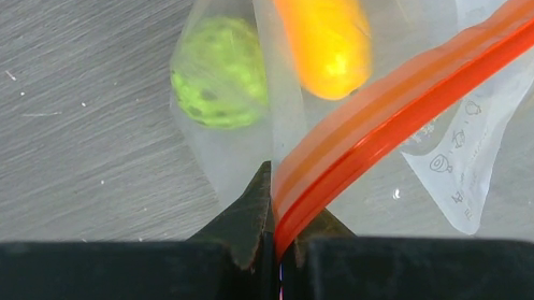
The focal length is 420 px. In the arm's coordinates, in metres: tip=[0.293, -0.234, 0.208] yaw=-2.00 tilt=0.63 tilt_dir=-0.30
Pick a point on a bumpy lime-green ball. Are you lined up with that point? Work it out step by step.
Bumpy lime-green ball: pixel (220, 71)
Going straight down, the gripper lands at: (302, 83)
Gap right in the image ≈ -0.057 m
Gap up in the image ≈ 0.012 m
Image right, in the arm's axes = (cos(yaw), sin(yaw)) = (cos(-2.00), sin(-2.00)) = (-0.416, -0.909)
Image up, in the arm's axes = (-sin(yaw), cos(yaw)) = (0.909, -0.416)
Move = gap right · image right + gap up · image up = -0.057 · (-0.416, -0.909) + 0.012 · (0.909, -0.416) = (0.035, 0.047) m
New position = tip + move = (0.293, -0.234) + (0.035, 0.047) = (0.328, -0.187) m
Distance to move = √(0.035² + 0.047²) = 0.059 m
Lined up (within 0.02 m)? 0.059 ≥ 0.02, so no
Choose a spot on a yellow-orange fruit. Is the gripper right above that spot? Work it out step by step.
Yellow-orange fruit: pixel (316, 11)
Going straight down, the gripper lands at: (302, 83)
Gap right in the image ≈ 0.010 m
Gap up in the image ≈ 0.056 m
Image right, in the arm's axes = (cos(yaw), sin(yaw)) = (cos(-2.00), sin(-2.00)) = (-0.416, -0.909)
Image up, in the arm's axes = (-sin(yaw), cos(yaw)) = (0.909, -0.416)
Move = gap right · image right + gap up · image up = 0.010 · (-0.416, -0.909) + 0.056 · (0.909, -0.416) = (0.047, -0.032) m
New position = tip + move = (0.293, -0.234) + (0.047, -0.032) = (0.340, -0.266) m
Distance to move = √(0.047² + (-0.032)²) = 0.057 m
Lined up (within 0.02 m)? 0.057 ≥ 0.02, so no
